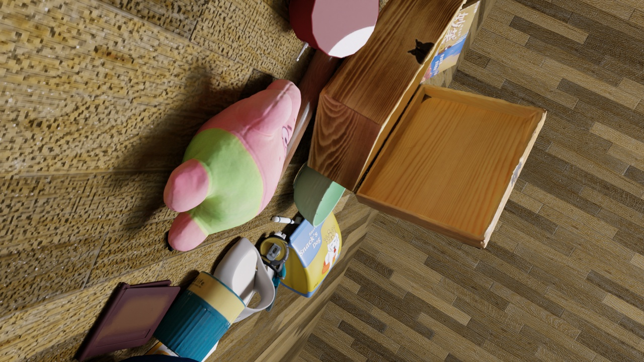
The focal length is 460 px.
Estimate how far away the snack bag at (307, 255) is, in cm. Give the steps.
Edges: (326, 218), (313, 294)
Real size ≈ 18.1 cm
Size in the image = √((326 − 313)² + (294 − 218)²) = 77 px
Depth = focal length × real size / size in the image = 460 × 18.1 / 77 = 108.1 cm
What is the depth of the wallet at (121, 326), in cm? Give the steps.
Edges: (75, 358), (179, 287)
Real size ≈ 14.6 cm
Size in the image = √((179 − 75)² + (358 − 287)²) = 126 px
Depth = focal length × real size / size in the image = 460 × 14.6 / 126 = 53.3 cm
